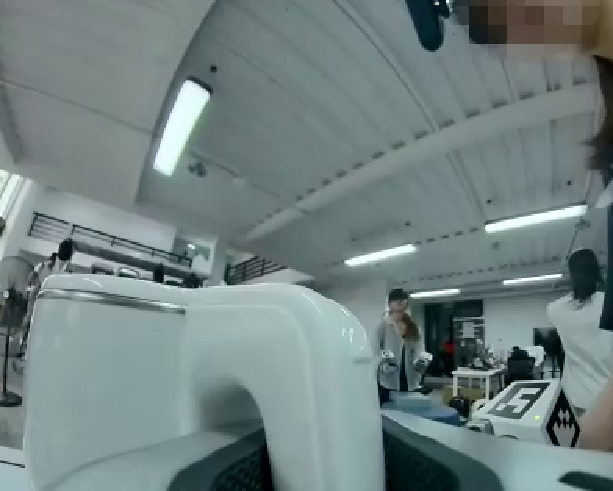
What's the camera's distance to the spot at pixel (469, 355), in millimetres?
Approximately 3769 mm.

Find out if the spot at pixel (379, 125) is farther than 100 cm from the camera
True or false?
True.

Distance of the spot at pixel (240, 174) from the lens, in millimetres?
Approximately 2825 mm.

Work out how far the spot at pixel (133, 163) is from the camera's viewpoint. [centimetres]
Approximately 241 cm.

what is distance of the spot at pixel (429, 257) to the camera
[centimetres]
Approximately 421 cm.

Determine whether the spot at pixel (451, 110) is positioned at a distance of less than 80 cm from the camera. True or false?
False.

